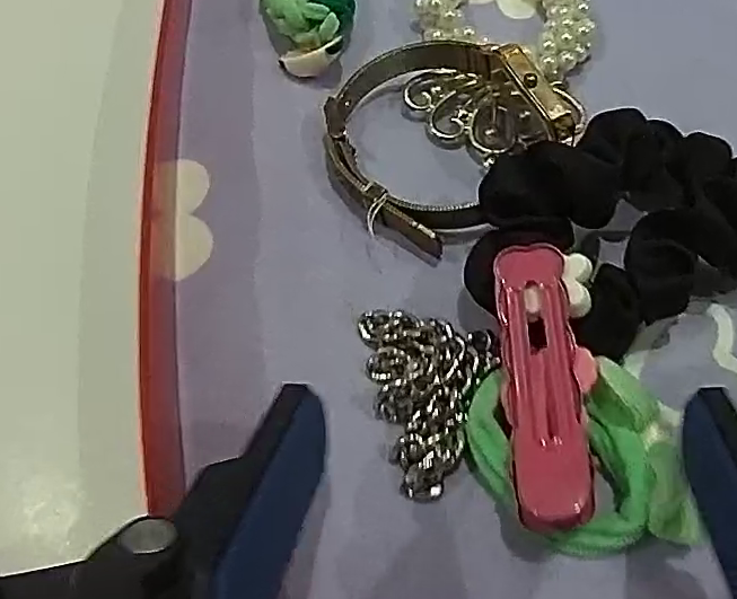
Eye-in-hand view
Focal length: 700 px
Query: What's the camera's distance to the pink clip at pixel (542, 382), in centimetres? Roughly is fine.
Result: Around 13 centimetres.
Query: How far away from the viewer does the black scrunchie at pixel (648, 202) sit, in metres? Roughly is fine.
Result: Roughly 0.15 metres.
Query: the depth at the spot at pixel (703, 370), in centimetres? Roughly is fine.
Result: Estimated at 15 centimetres.
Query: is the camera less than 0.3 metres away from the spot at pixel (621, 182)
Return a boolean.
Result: True
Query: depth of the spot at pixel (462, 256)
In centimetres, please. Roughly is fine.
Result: The spot at pixel (462, 256) sits about 17 centimetres away.
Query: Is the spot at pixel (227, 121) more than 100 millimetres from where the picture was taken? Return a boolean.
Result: True
